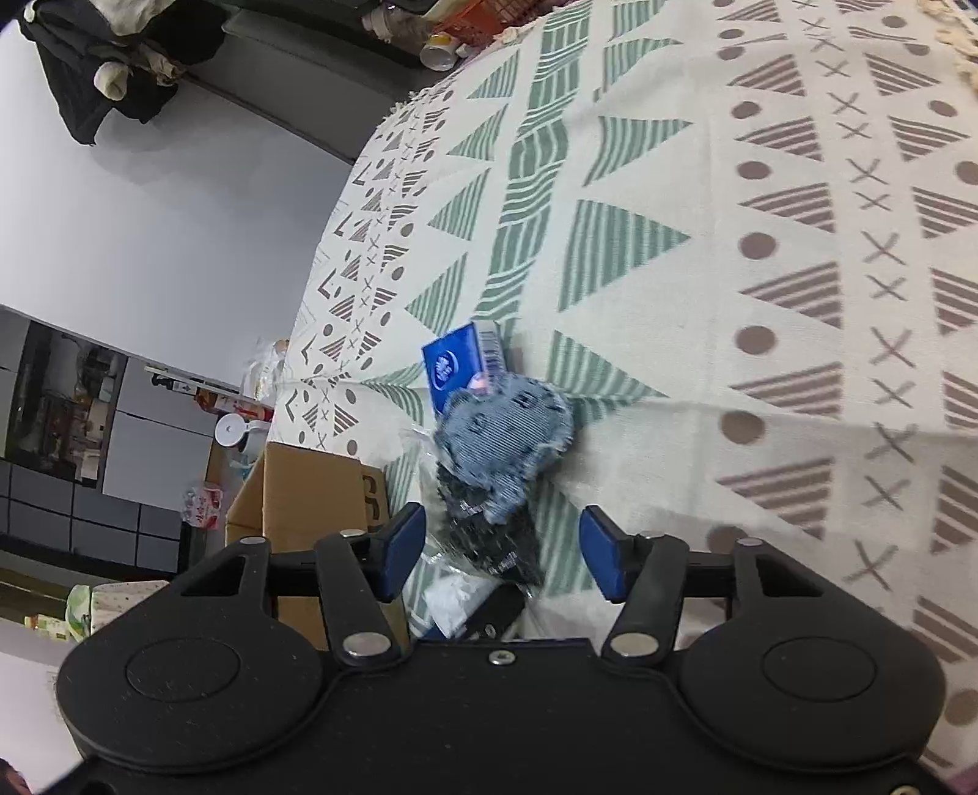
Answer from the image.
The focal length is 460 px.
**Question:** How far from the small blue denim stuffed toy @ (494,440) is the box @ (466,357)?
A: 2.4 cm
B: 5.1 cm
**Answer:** B: 5.1 cm

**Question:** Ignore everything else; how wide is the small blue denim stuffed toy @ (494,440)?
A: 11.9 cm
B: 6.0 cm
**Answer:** B: 6.0 cm

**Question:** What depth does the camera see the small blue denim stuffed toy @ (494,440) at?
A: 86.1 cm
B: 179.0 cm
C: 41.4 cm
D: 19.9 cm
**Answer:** D: 19.9 cm

